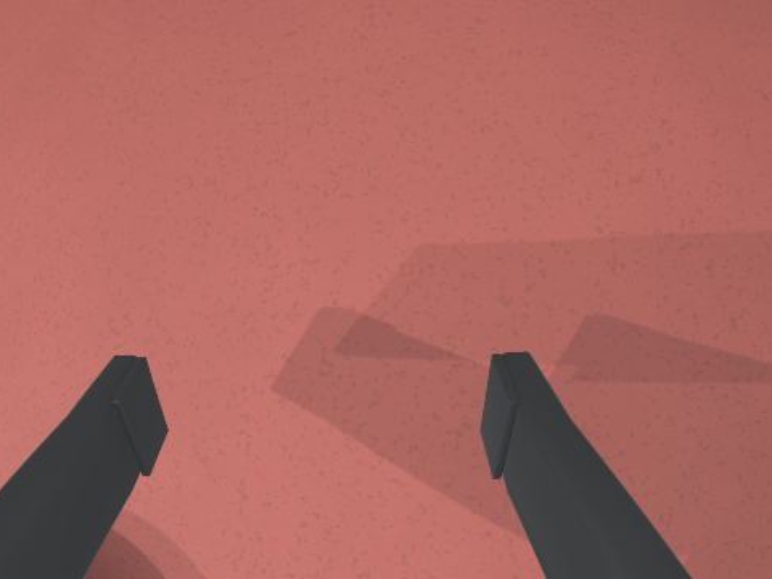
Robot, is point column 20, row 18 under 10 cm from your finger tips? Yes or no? No
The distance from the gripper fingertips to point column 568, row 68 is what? It's 11.3 cm.
